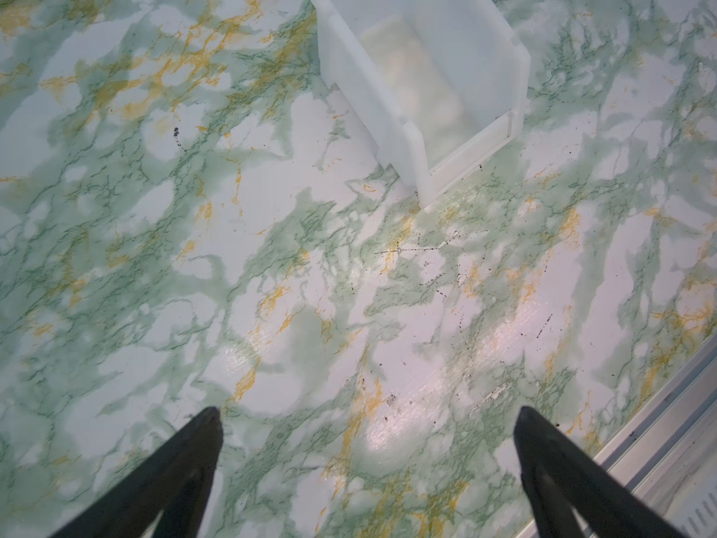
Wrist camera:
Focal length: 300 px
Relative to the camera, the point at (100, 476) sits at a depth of 0.24 m.
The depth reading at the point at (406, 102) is 0.29 m.
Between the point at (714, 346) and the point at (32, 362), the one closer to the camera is the point at (32, 362).
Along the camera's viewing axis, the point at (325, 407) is 0.27 m out.
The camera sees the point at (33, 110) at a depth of 0.25 m.
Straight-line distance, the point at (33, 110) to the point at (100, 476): 0.28 m.
